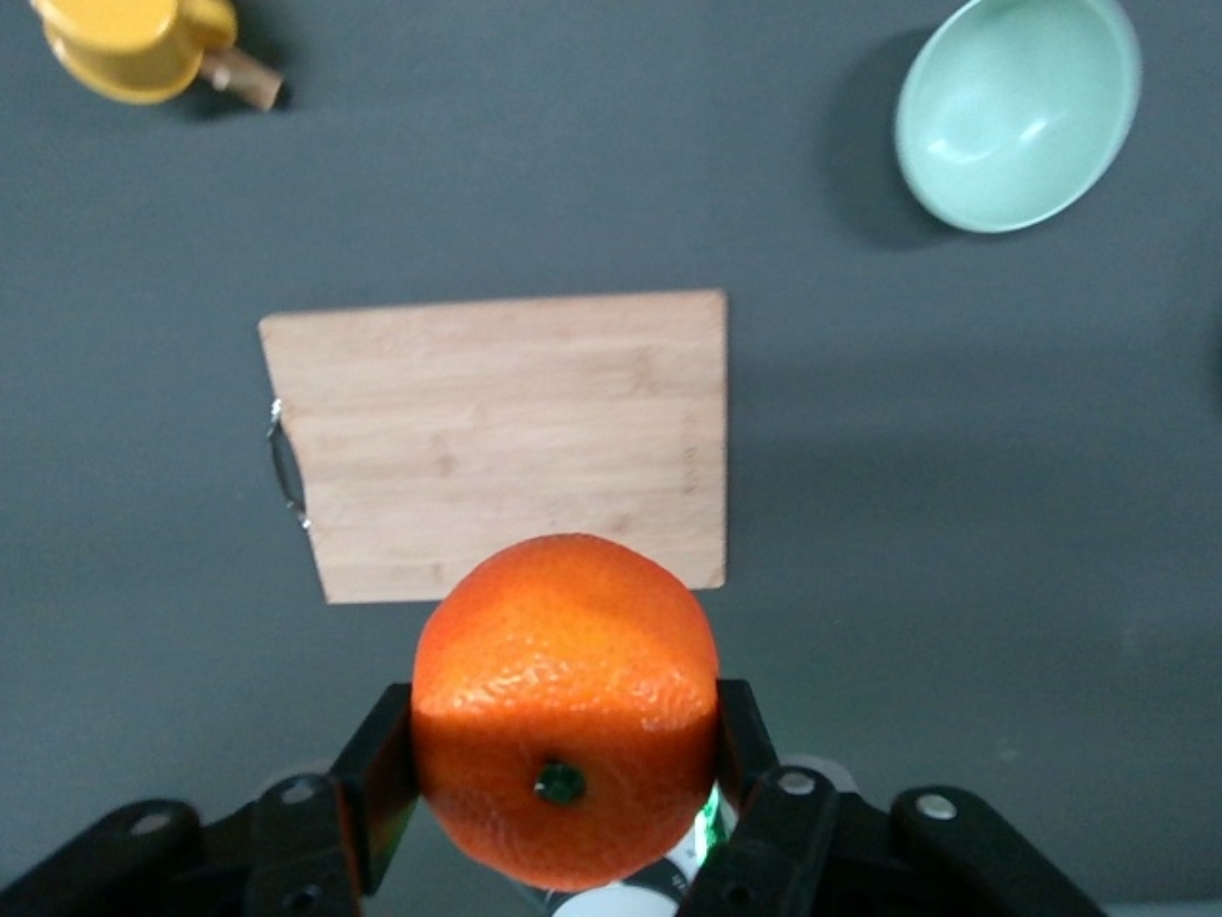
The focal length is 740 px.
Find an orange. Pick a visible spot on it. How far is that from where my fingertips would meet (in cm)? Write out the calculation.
Where the fingertips would meet: pixel (570, 746), depth ≈ 16.4 cm
Orange: pixel (566, 677), depth ≈ 13.5 cm
Forward = object depth − fingertip depth = 13.5 − 16.4 = -2.9 cm
Right of the fingertips ≈ 0.1 cm
Down from the fingertips ≈ -2.4 cm
Total distance = √(forward² + right² + down²) = √((-2.9)² + 0.1² + (-2.4)²) = 3.8 cm
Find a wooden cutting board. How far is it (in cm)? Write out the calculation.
Pixel: (455, 430)
Opposite edges: (296, 456), (723, 438)
Size in the image = √((723 − 296)² + (456 − 438)²) = 427 px
Real size ≈ 32.5 cm
Depth = focal length × real size ÷ size in the image = 740 × 32.5 ÷ 427 = 56.3 cm
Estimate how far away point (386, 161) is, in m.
0.493
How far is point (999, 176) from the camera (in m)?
0.476
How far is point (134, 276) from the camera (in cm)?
52.3
